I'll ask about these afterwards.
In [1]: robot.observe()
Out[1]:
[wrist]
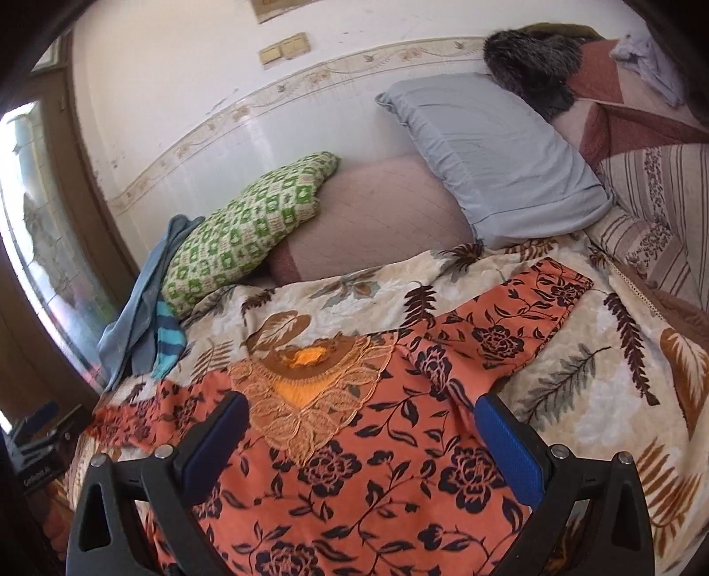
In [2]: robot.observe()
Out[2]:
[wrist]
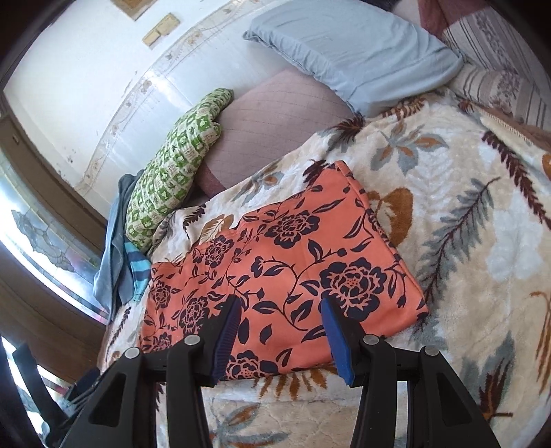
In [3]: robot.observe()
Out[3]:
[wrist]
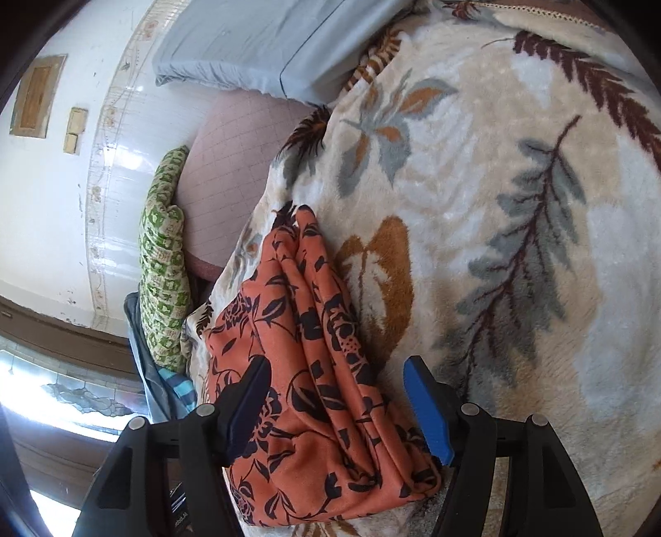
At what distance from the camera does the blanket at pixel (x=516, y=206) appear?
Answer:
Around 11.0 cm.
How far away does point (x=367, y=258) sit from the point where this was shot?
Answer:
Around 20.8 cm.
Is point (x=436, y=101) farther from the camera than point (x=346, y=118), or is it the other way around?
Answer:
Point (x=346, y=118).
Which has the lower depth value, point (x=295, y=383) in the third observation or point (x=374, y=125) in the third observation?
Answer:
Point (x=295, y=383) in the third observation.
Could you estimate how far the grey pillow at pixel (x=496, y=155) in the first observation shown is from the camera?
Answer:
Around 44.4 cm.
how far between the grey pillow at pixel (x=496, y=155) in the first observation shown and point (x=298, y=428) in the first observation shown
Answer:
Around 61.1 cm.
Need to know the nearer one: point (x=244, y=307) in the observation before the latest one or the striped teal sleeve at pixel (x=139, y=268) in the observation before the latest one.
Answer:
Point (x=244, y=307) in the observation before the latest one.
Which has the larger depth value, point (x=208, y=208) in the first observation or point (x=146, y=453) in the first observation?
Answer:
Point (x=208, y=208) in the first observation.
